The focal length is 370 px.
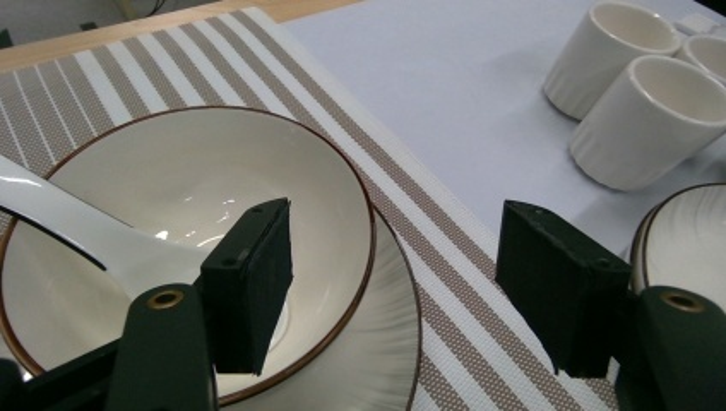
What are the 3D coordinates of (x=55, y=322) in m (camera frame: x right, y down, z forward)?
(-0.096, 0.036, 0.115)

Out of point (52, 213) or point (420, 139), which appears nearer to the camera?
point (52, 213)

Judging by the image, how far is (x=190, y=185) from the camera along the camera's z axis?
0.17 meters

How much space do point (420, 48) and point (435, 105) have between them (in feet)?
0.24

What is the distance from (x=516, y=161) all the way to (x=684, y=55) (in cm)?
12.6

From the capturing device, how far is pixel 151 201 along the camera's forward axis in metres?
0.16

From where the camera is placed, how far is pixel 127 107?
0.801 ft

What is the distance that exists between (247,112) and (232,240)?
0.302ft

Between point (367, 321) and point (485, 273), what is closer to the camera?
point (367, 321)

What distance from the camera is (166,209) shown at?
0.16 m

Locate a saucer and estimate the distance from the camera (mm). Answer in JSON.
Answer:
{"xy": [386, 343], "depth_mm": 165}

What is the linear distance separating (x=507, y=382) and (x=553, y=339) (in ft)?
0.40

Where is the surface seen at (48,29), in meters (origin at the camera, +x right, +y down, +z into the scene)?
(-1.099, -0.615, 1.292)

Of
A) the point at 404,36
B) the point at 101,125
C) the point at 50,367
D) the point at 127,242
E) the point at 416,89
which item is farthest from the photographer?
the point at 404,36

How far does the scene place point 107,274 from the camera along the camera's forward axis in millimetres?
133

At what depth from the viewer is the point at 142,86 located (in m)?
0.26

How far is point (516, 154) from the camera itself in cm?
26.7

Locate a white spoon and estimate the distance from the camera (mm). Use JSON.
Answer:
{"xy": [76, 228], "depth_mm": 122}

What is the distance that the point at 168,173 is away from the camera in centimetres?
15.9
